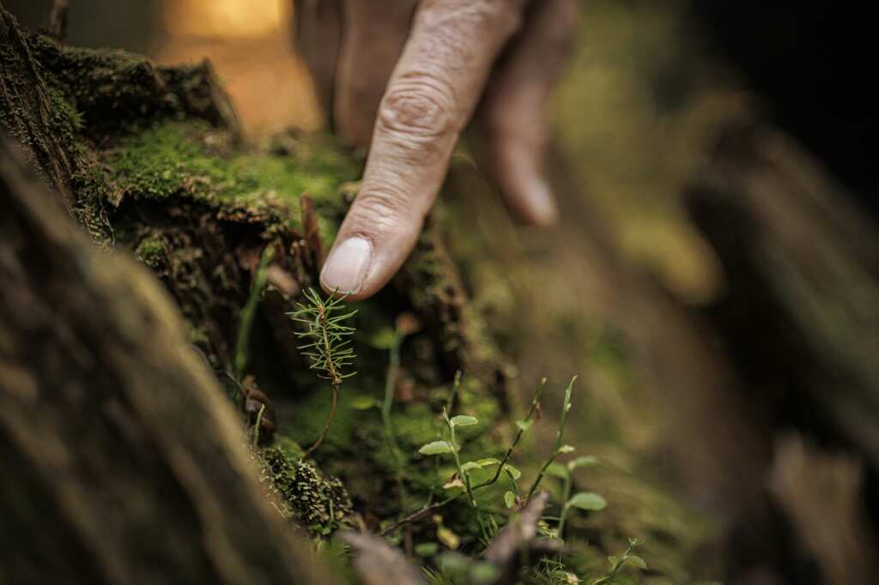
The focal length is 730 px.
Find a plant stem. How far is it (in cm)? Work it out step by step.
Pixel: (387, 416)
Opposite edges: (394, 337), (401, 511)
Apparent size = sqrt((401 - 394)**2 + (511 - 337)**2) = 174 px
Real size ~ 5.2 cm
Distance = focal length * real size / apparent size = 730 * 5.2 / 174 = 21.8 cm
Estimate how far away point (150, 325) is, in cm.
13.8
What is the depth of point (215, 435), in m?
0.141
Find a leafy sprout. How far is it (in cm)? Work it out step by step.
Pixel: (326, 346)
Opposite edges: (314, 290), (323, 441)
Apparent size = sqrt((323 - 314)**2 + (441 - 290)**2) = 151 px
Real size ~ 4.0 cm
Distance = focal length * real size / apparent size = 730 * 4.0 / 151 = 19.3 cm
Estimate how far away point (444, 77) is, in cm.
26.1
